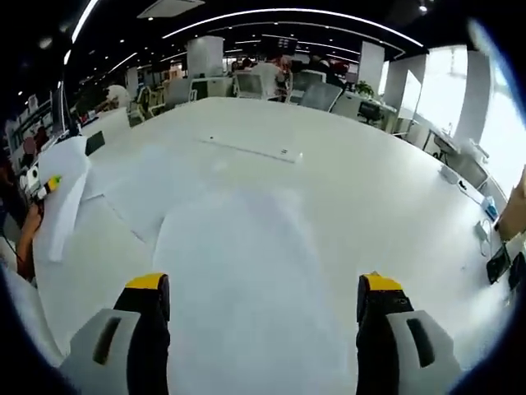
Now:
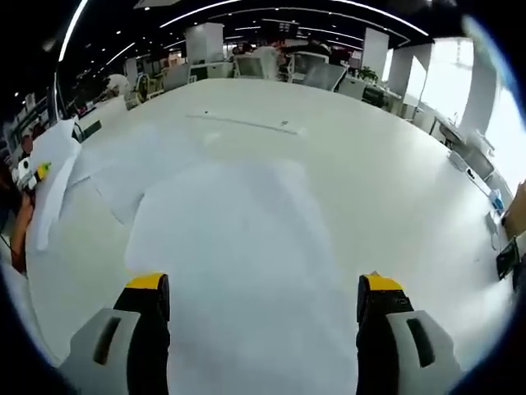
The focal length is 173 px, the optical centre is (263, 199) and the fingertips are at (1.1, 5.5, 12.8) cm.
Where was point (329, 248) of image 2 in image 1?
[323, 267]
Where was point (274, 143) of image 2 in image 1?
[275, 172]
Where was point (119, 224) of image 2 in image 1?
[139, 241]
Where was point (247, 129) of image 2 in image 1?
[251, 157]
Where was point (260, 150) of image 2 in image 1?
[263, 179]
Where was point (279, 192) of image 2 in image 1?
[280, 218]
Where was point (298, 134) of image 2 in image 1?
[296, 162]
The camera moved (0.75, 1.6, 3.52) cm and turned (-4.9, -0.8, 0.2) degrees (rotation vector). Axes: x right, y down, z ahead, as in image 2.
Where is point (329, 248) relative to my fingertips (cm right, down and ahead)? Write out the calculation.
Same point in image 1: (323, 267)
Lens distortion: small
Corrected for the turn = (323, 267) rotated by (4.9, 0.8, -0.2) degrees = (324, 251)
Parallax in x = 324 - 329 = -5 px, too small to triangulate
Estimated depth ≈ 14.9 cm
Right of the camera ≈ 6.2 cm
Down from the camera ≈ 4.6 cm
From the fingertips = (right, down, depth) - fingertips = (6.2, 4.6, 14.9) - (1.1, 5.5, 12.8) = (5.1, -0.9, 2.1) cm
Would closing now pinch that exact spot? no
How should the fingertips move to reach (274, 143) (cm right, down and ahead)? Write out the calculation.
Same point in image 1: (275, 172)
Lens distortion: too large to triangulate
Estimated depth ≈ 27.3 cm
Right of the camera ≈ 1.8 cm
Down from the camera ≈ -9.2 cm
From the fingertips = (right, down, depth) - fingertips = (1.8, -9.2, 27.3) - (1.1, 5.5, 12.8) = (0.7, -14.7, 14.5) cm
Would closing now pinch that exact spot? no
